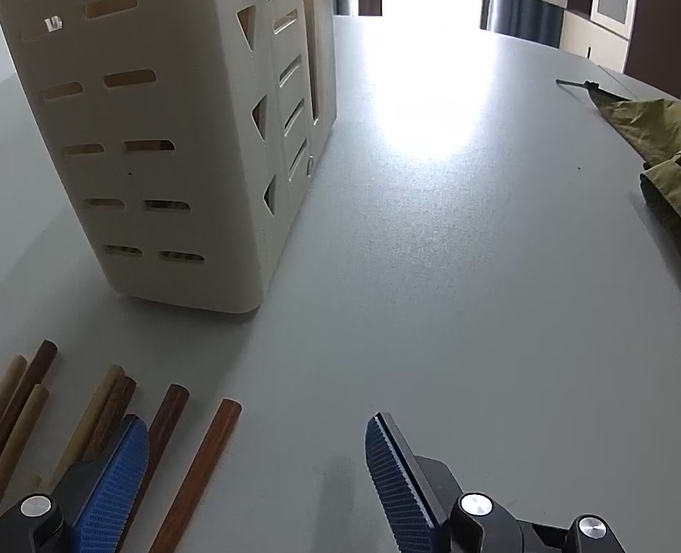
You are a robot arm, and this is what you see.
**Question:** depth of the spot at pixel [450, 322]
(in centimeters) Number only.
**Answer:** 17.2

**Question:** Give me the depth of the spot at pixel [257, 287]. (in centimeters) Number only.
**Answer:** 16.0

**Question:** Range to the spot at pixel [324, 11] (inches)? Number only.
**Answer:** 8.7

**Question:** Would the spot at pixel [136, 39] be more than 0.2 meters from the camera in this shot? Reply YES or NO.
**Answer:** NO

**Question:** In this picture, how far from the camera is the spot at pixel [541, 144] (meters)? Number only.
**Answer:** 0.306

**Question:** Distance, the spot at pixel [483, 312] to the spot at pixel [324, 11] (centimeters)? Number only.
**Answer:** 19.4

